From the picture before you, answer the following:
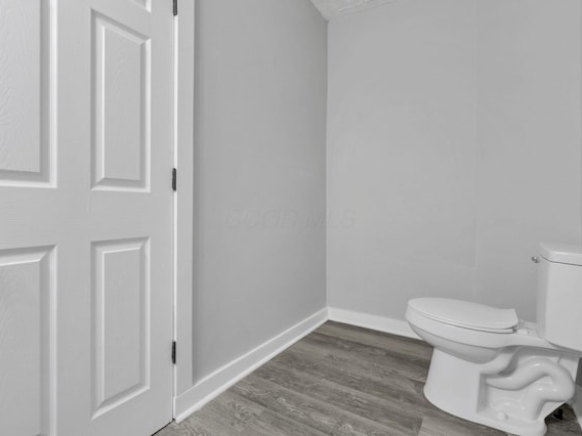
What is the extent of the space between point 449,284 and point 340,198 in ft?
3.27

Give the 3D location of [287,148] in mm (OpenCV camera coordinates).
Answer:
(-25, -467, 2127)

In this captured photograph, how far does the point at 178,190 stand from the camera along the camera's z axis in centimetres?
133

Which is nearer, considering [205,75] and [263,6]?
[205,75]

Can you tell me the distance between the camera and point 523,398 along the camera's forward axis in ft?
4.63

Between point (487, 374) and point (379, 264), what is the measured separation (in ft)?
3.46

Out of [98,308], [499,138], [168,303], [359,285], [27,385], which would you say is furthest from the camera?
[359,285]

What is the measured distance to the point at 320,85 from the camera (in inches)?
98.5

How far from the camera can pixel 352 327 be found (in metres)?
2.46

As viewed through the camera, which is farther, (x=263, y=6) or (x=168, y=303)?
(x=263, y=6)

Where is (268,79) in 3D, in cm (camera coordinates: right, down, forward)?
(-13, -85, 192)

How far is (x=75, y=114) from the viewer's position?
99 centimetres

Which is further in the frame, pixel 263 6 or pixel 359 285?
pixel 359 285

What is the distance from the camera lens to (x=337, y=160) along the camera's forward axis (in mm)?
2564

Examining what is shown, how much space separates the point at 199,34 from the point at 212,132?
17.2 inches

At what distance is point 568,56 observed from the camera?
173 cm

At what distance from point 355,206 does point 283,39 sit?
1.28m

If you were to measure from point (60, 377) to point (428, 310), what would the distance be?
1.48 metres

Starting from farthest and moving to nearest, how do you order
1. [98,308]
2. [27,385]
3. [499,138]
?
[499,138] → [98,308] → [27,385]

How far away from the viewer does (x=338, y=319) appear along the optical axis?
101 inches

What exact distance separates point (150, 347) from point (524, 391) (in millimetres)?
1635

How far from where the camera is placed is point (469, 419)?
4.59 feet

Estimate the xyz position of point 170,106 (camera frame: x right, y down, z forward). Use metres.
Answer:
(-0.50, -0.46, 1.30)
